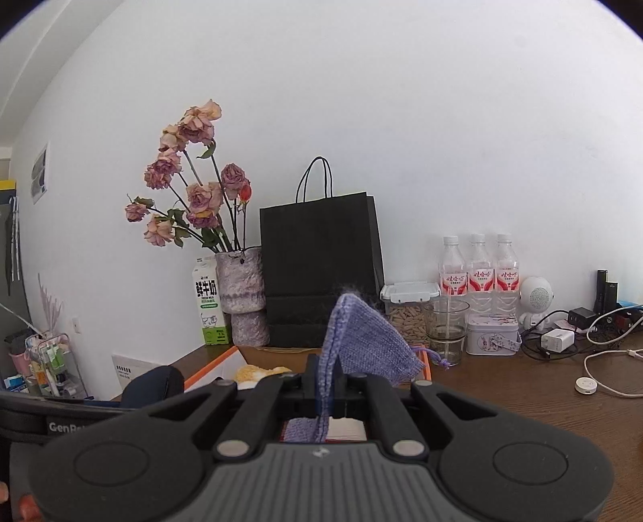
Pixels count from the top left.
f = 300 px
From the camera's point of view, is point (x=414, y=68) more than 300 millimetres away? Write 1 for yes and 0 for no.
1
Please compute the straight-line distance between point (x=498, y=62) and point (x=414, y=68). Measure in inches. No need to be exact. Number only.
9
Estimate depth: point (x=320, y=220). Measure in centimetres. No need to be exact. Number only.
60
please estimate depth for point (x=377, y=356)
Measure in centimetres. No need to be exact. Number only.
14
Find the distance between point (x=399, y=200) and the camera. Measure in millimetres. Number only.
639
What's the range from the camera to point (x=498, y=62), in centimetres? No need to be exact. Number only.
47
